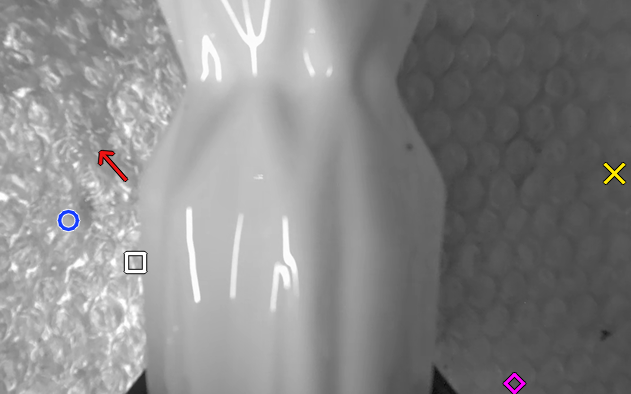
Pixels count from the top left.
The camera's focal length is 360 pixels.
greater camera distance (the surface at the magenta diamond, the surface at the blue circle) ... the surface at the magenta diamond
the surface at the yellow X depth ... 0.128m
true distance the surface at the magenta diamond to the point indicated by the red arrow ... 0.155m
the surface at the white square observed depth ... 0.107m
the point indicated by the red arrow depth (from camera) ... 0.098m
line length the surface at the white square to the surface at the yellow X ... 0.153m
